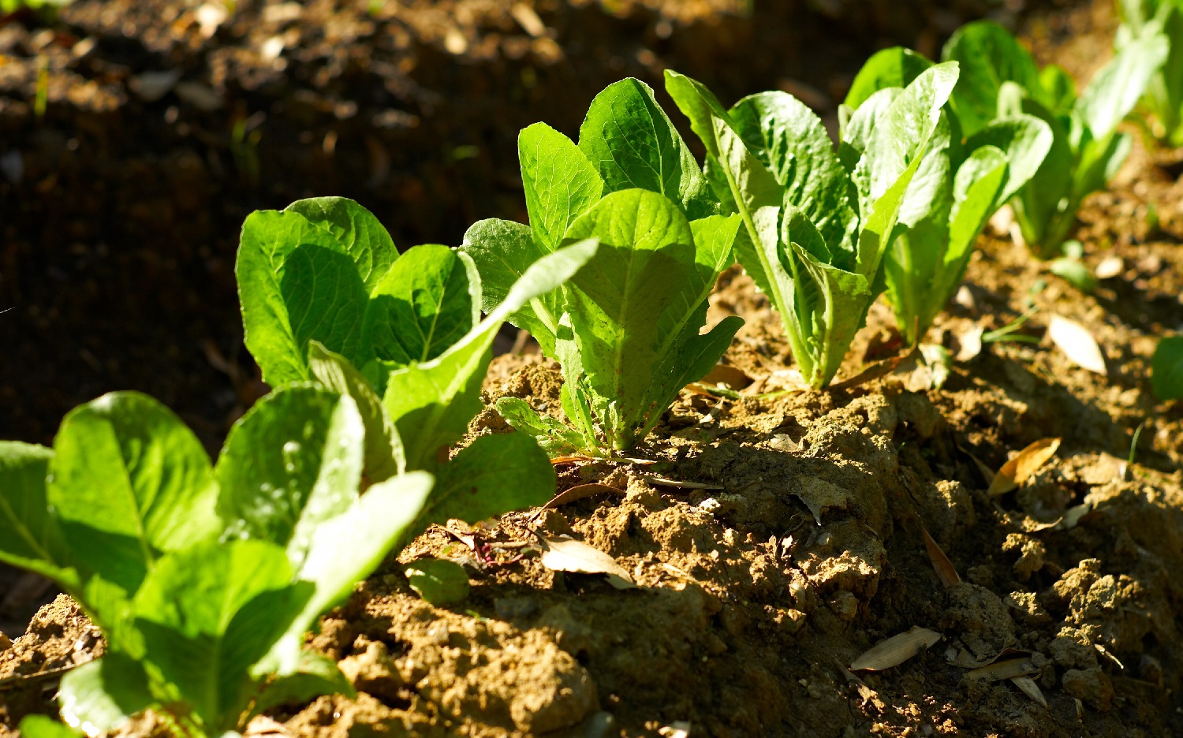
Prompt: Does a 20 cm opening suffice to grasp the seedling rosette at 624,278 across its width? (yes/no)
Response: Yes.

Prompt: Ignore everything else; how wide is the shaded leaf at 130,485 (cm)? Number only.
Response: 6

Prompt: depth of the shaded leaf at 130,485
Use cm. Number only.
Response: 51

Prompt: what is distance of the dried leaf on soil at 584,560 to the camera
Use cm. Number only.
Response: 60

Prompt: Need to know how long the seedling rosette at 624,278 is before moving on. Use cm. Number only.
Response: 16

Prompt: How long would the dried leaf on soil at 584,560 be if I held it up to a ruler (cm)? Number only.
Response: 4

